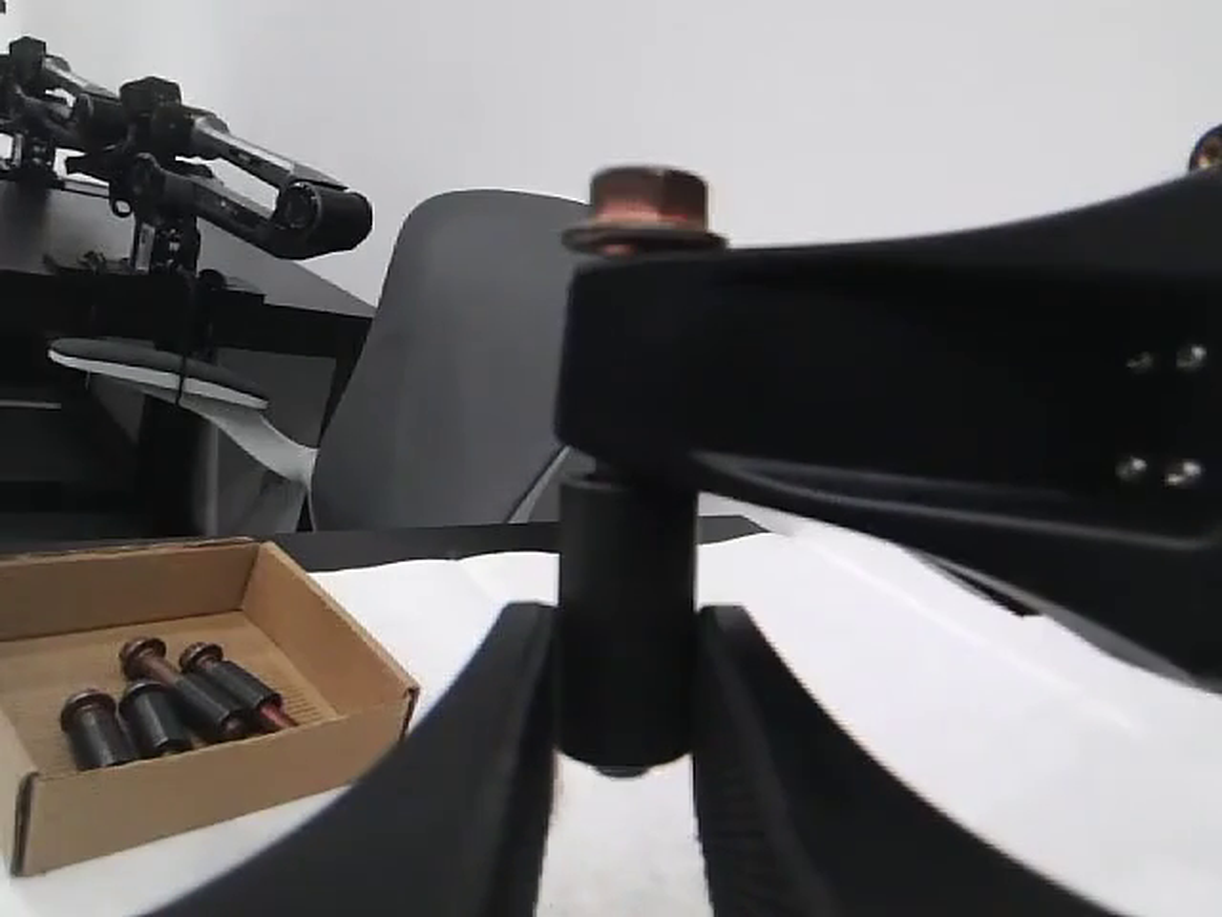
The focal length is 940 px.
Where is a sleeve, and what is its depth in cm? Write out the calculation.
Pixel: (629, 612)
Opposite edges: (557, 619), (693, 622)
Size in the image = √((693 − 557)² + (622 − 619)²) = 136 px
Real size ≈ 1.6 cm
Depth = focal length × real size / size in the image = 940 × 1.6 / 136 = 11.1 cm
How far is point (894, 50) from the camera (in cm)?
85.5
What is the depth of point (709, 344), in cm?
9.5
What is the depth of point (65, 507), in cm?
198.5
